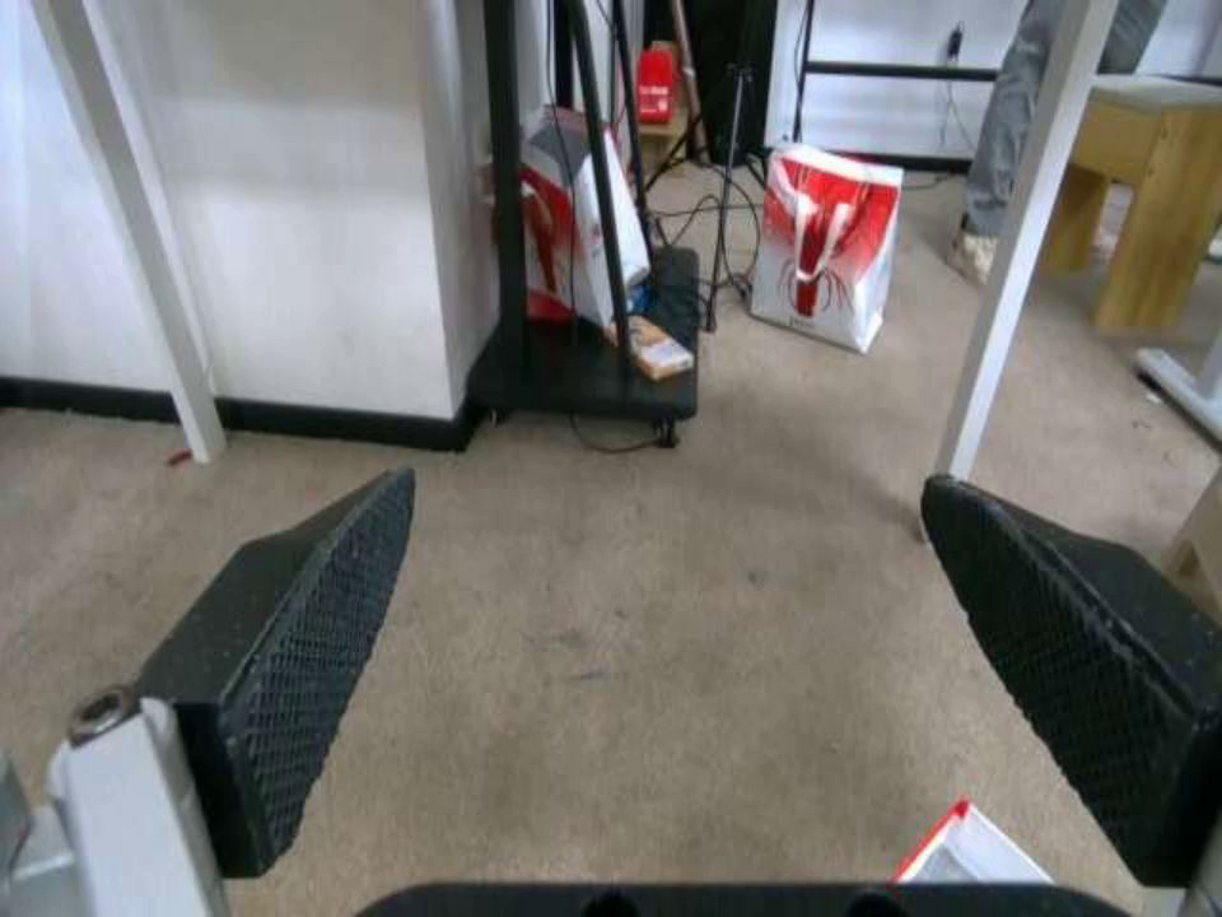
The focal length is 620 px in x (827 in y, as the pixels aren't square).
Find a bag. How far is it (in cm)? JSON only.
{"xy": [829, 205], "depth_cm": 132.8}
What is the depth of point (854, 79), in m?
2.56
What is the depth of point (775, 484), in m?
1.04
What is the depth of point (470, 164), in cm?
105.8
